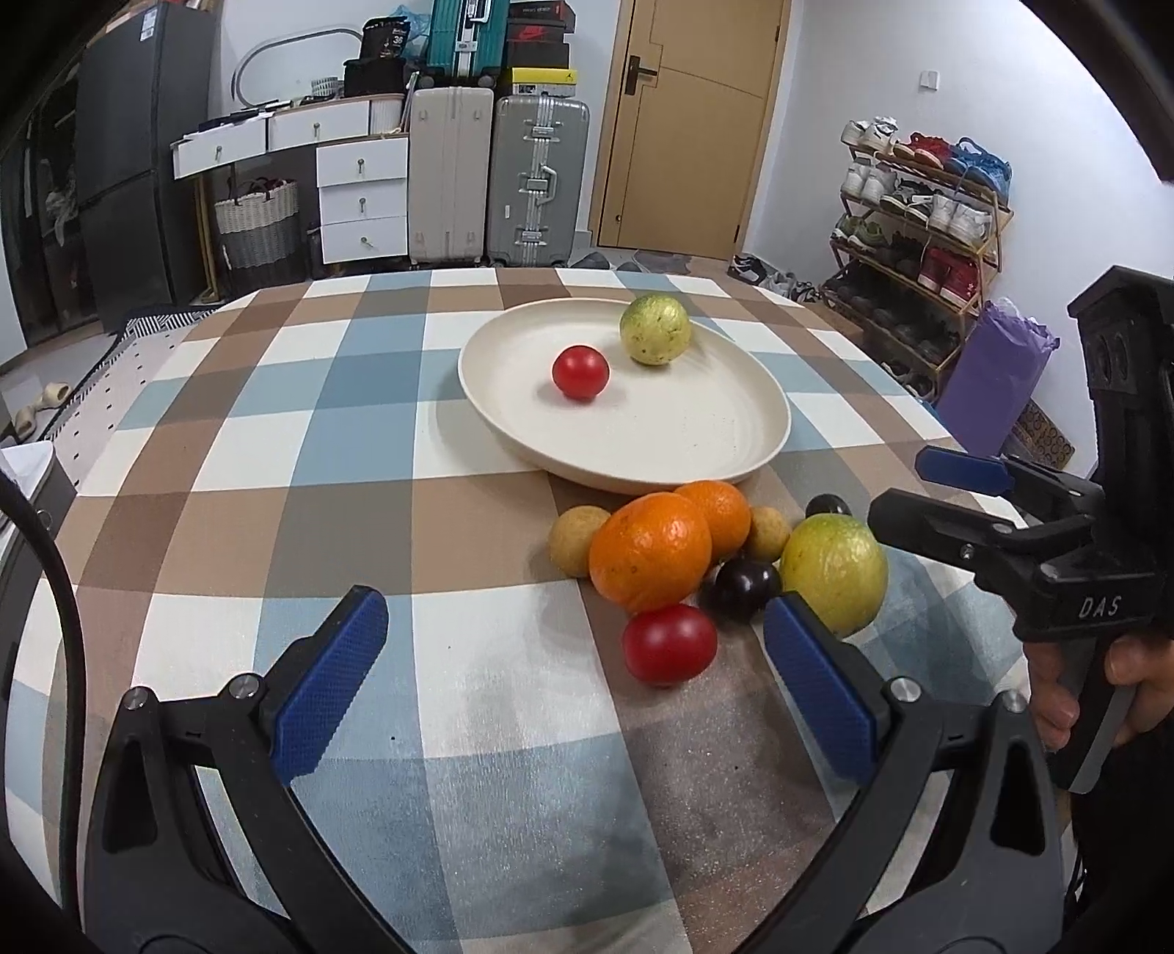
> Moving the shoe rack @ 924,219 away from the photo's centre by pushing: which side is the pusher on, right or left?
left
> If you traced a finger across the picture starting from its right side, would it hit the red tomato @ 580,372 after the green-yellow citrus?
yes
> Viewed upside down, would the red tomato @ 580,372 look higher in the photo than the green-yellow citrus?
no
> Would a rightward swipe starting at the red tomato @ 580,372, as seen by the camera, head toward the green-yellow citrus?
yes
> If you push the shoe rack @ 924,219 toward the centre of the photo, on which side of it are you, right or left?
right
